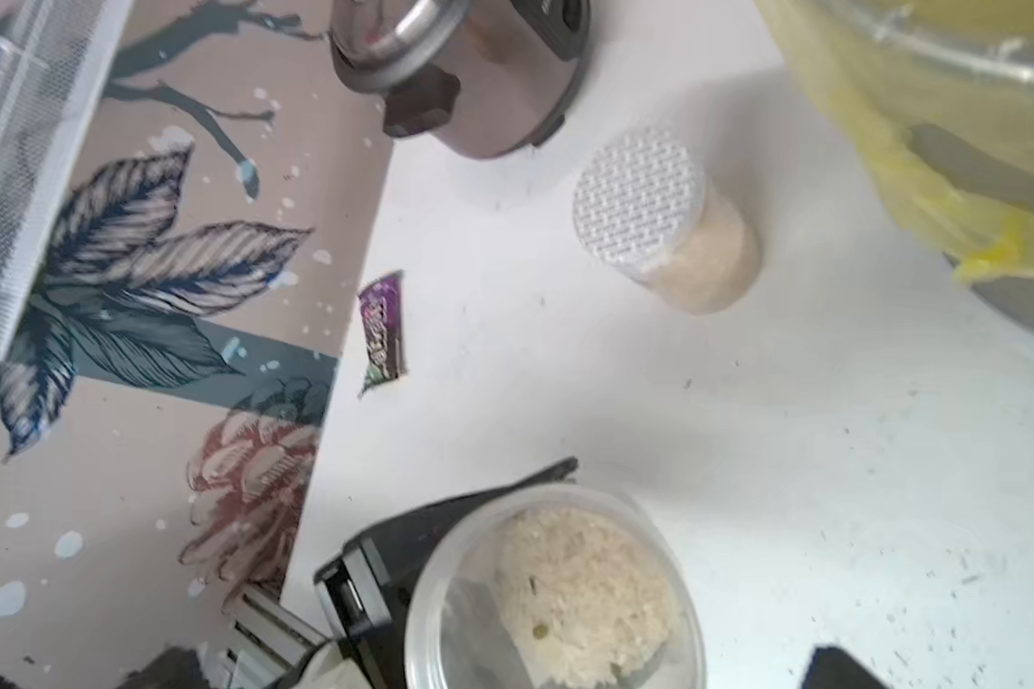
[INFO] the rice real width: 58 millimeters
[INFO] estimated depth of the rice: 202 millimeters
